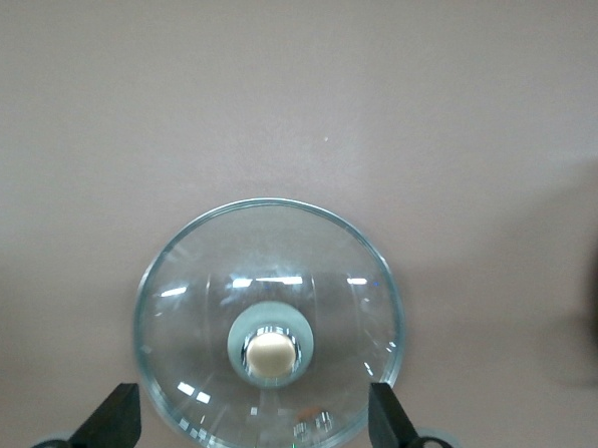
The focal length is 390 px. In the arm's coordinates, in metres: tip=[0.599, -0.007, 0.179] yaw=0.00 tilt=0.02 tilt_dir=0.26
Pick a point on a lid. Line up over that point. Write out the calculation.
Lid: at (267, 331)
Spot straight below the gripper: (263, 303)
Error right in the image ≈ 0.003 m
Error up in the image ≈ -0.018 m
Image right, in the arm's axes = (cos(yaw), sin(yaw)) = (cos(0.00), sin(0.00)) = (1.000, 0.000)
Image up, in the arm's axes = (-sin(yaw), cos(yaw)) = (0.000, 1.000)
Move = error right · image right + error up · image up = 0.003 · (1.000, 0.000) + (-0.018) · (0.000, 1.000) = (0.003, -0.018) m
New position = tip + move = (0.599, -0.007) + (0.003, -0.018) = (0.602, -0.025) m
Distance to move = √(0.003² + (-0.018)²) = 0.018 m
Lined up to begin with (within 0.02 m)? 0.018 < 0.02, so yes
